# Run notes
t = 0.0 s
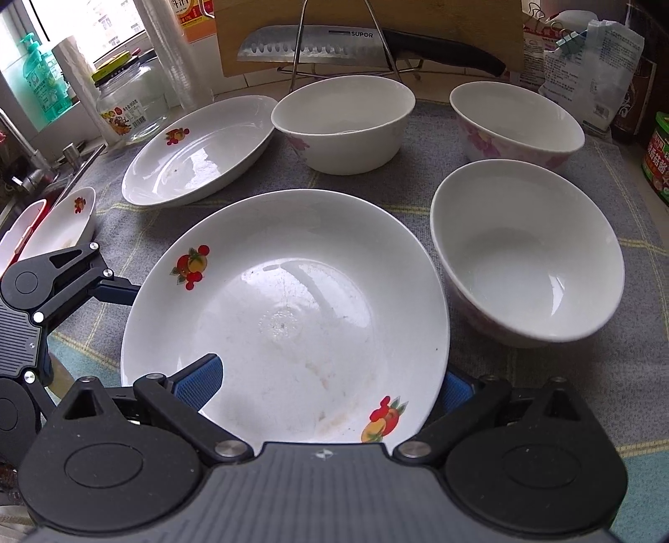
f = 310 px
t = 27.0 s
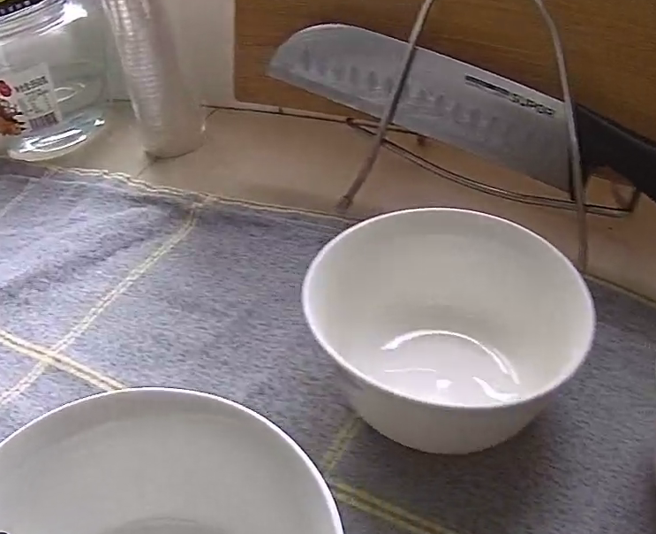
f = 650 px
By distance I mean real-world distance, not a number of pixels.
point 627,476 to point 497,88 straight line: 184 millimeters.
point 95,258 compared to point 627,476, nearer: Point 627,476.
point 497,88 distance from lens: 310 millimeters.
